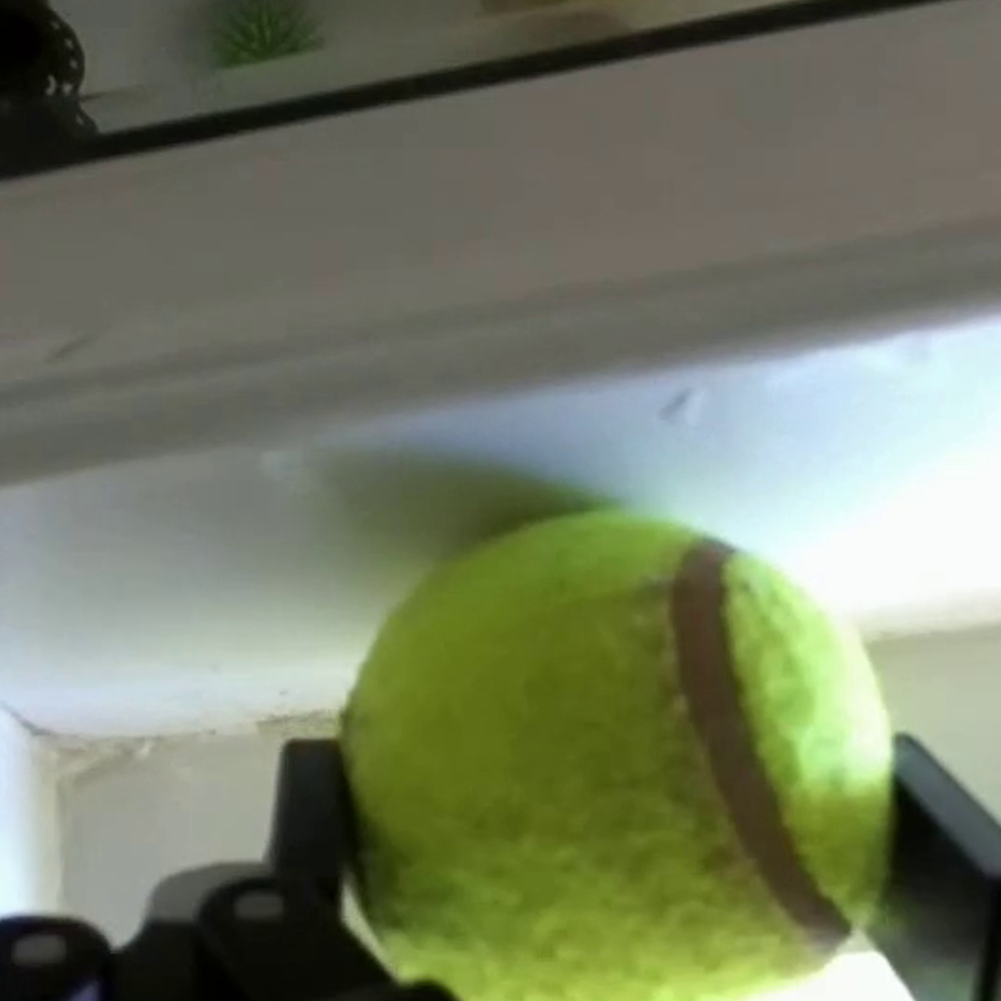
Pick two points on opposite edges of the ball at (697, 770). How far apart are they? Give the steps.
Real span ≈ 5.8 cm
Edge pixels: (355, 806), (897, 750)
Span in pixels = √((897 - 355)² + (806 - 750)²) = 545 px
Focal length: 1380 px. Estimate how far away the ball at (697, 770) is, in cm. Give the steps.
Distance from the camera = focal length × real span / span in pixels = 1380 × 5.8 / 545 = 14.7 cm
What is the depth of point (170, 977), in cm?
12.0
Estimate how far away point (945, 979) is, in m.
0.139
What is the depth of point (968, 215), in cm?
14.9
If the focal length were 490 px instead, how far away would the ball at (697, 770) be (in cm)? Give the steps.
Distance from the camera = focal length × real span / span in pixels = 490 × 5.8 / 545 = 5.2 cm
